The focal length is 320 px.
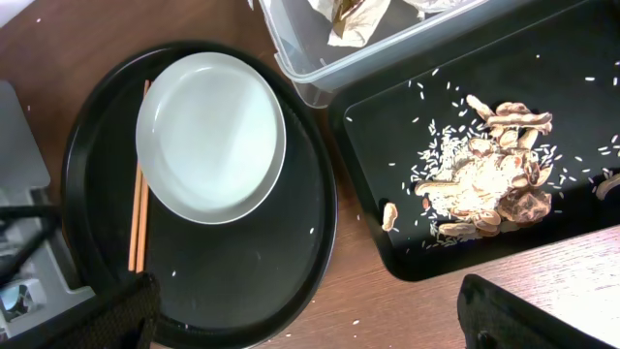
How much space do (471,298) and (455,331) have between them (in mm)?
277

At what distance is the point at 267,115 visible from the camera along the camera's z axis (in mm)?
344

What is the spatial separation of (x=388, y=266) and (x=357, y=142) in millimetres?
127

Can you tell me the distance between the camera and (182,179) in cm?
37.5

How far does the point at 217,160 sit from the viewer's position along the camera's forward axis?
14.32 inches

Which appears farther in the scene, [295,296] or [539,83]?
[295,296]

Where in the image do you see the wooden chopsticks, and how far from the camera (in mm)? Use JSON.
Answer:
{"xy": [139, 218], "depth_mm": 397}

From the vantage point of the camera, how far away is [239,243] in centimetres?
36.4

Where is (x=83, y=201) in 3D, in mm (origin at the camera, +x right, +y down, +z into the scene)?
(-298, 37, 416)

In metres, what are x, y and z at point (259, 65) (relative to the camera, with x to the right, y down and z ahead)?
(-0.051, -0.114, 0.330)

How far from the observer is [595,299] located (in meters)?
0.280

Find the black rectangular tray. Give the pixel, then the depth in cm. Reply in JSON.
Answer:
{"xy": [388, 136], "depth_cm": 31.8}

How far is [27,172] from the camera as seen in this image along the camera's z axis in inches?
16.22

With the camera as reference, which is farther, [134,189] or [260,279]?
[134,189]

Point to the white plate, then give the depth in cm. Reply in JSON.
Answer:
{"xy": [209, 136], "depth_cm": 36.5}

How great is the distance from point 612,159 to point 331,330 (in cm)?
31.2

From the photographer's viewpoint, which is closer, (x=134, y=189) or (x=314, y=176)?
(x=314, y=176)

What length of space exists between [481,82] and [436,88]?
4.0cm

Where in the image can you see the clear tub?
(320, 72)

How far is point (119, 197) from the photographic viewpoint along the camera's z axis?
40.4 cm

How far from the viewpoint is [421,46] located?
11.29 inches
